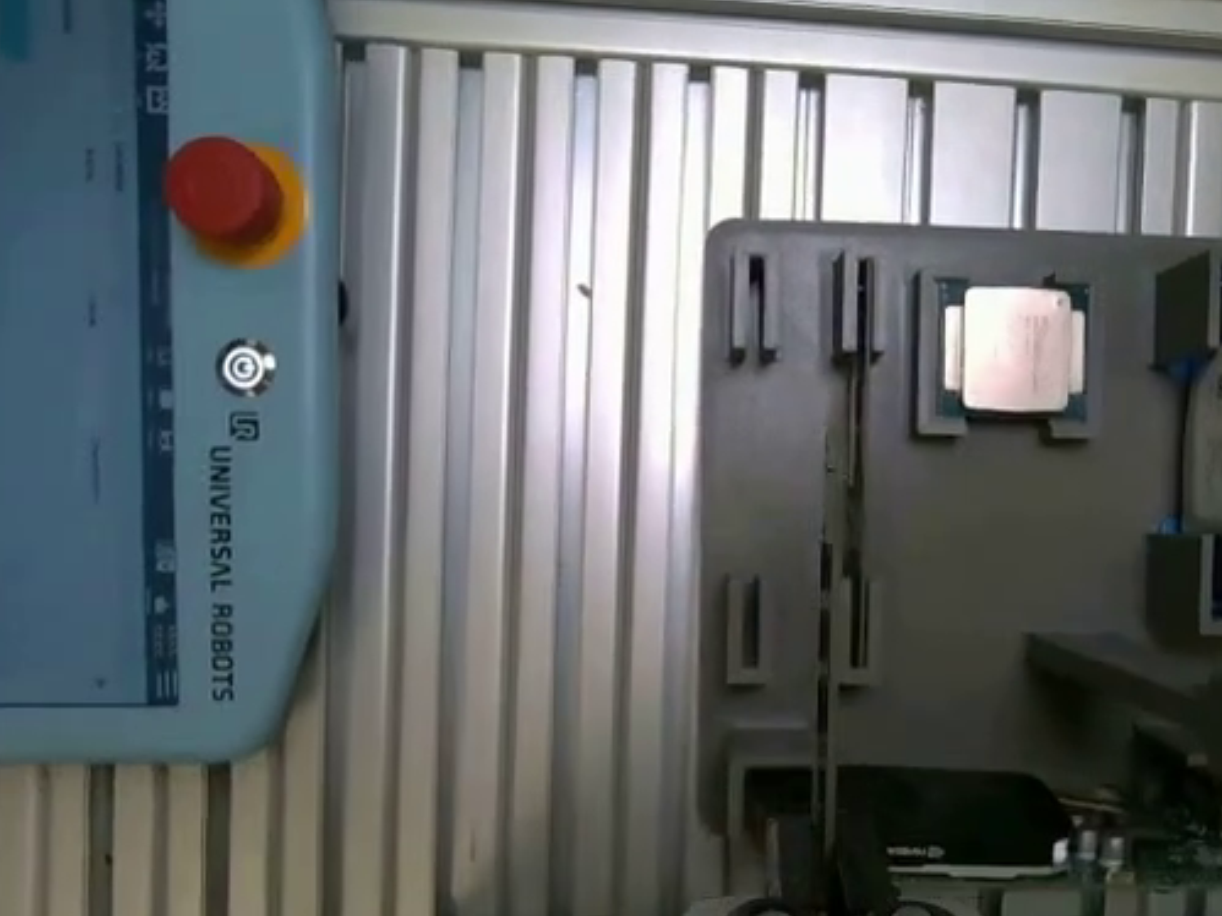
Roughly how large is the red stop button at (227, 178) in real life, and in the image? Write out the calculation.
Real size ≈ 2.9 cm
Edge pixels: (212, 237), (237, 140)
Size in pixels = √((237 − 212)² + (237 − 140)²) = 100 px
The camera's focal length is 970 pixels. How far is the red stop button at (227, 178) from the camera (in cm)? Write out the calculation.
Distance from the camera = focal length × real size ÷ size in pixels = 970 × 2.9 ÷ 100 = 28.1 cm
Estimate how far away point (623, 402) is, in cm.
34.5
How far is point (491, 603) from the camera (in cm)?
34.3
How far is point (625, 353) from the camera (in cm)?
34.5
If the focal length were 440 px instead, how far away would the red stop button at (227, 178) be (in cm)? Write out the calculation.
Distance from the camera = focal length × real size ÷ size in pixels = 440 × 2.9 ÷ 100 = 12.8 cm
